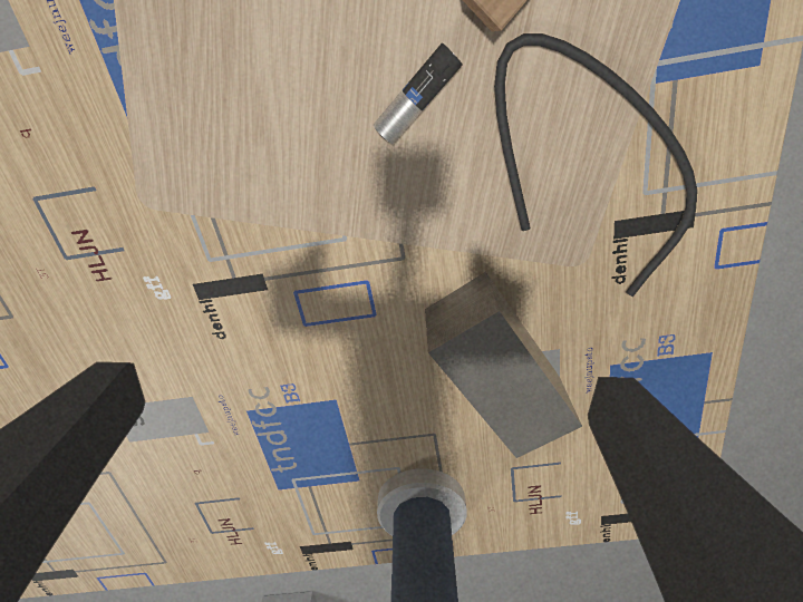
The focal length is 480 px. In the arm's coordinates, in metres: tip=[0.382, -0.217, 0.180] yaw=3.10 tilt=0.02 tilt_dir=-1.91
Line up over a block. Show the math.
Block: at (499, 367)
Spot straight below the gripper: (394, 142)
Error right in the picture ≈ 0.079 m
Error up in the picture ≈ -0.141 m
Picture right, in the arm's axes = (cos(yaw), sin(yaw)) = (cos(3.10), sin(3.10)) = (-0.999, 0.042)
Picture up, in the arm's axes = (-sin(yaw), cos(yaw)) = (-0.042, -0.999)
Move = error right · picture right + error up · picture up = 0.079 · (-0.999, 0.042) + (-0.141) · (-0.042, -0.999) = (-0.073, 0.144) m
New position = tip + move = (0.382, -0.217) + (-0.073, 0.144) = (0.309, -0.073) m
Length of the move = √((-0.073)² + 0.144²) = 0.161 m
Lined up before the move (within 0.02 m)? 0.161 ≥ 0.02, so no
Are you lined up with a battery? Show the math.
Battery: at (417, 94)
Spot straight below the gripper: (394, 142)
Error right in the picture ≈ 0.015 m
Error up in the picture ≈ 0.033 m
Picture right, in the arm's axes = (cos(yaw), sin(yaw)) = (cos(3.10), sin(3.10)) = (-0.999, 0.042)
Picture up, in the arm's axes = (-sin(yaw), cos(yaw)) = (-0.042, -0.999)
Move = error right · picture right + error up · picture up = 0.015 · (-0.999, 0.042) + 0.033 · (-0.042, -0.999) = (-0.016, -0.032) m
New position = tip + move = (0.382, -0.217) + (-0.016, -0.032) = (0.366, -0.249) m
Length of the move = √((-0.016)² + (-0.032)²) = 0.036 m
Lined up (within 0.02 m)? 0.036 ≥ 0.02, so no
